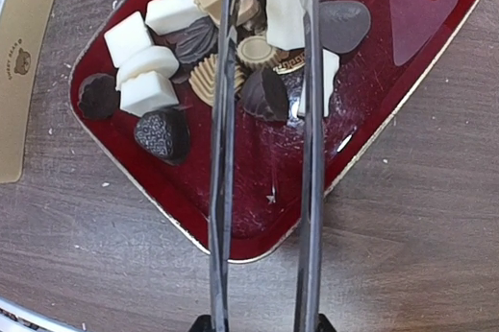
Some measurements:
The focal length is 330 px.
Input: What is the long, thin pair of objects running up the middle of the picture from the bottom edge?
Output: Gripper jaws
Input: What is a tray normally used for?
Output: Holding or carrying items
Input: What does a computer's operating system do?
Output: It manages the computer's hardware and lets other programs run.
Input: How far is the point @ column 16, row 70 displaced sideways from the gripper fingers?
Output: left: 17.8 centimeters
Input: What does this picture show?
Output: A gripper's two long jaws reach over a shiny dark red tray holding white, tan and dark brown pieces on a wood-grain surface.
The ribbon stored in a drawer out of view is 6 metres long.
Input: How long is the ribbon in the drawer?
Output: The ribbon is 6 metres long.
